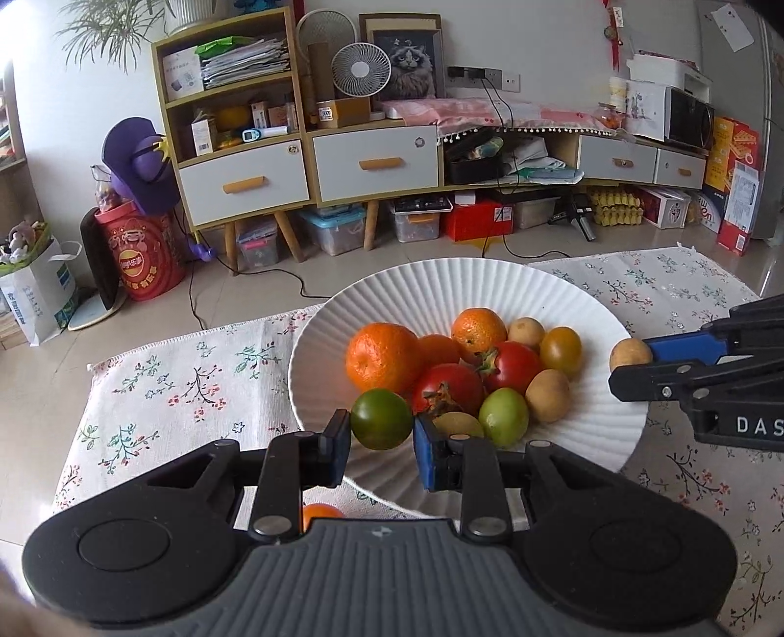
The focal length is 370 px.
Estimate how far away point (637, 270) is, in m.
0.33
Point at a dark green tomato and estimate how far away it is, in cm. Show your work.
Position in the image: (382, 418)
Edge pixels: (381, 388), (381, 450)
Span in the image = 450 - 388 = 62 px
Real span ~ 2.5 cm
Depth = focal length * real span / span in the image = 370 * 2.5 / 62 = 14.9 cm
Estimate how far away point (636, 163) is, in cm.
105.5
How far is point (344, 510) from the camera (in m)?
0.17
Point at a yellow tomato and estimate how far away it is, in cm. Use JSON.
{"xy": [561, 351], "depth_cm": 18.8}
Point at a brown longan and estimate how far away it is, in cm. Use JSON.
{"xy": [629, 353], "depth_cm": 14.9}
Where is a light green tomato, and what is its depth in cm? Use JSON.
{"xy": [502, 415], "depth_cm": 16.3}
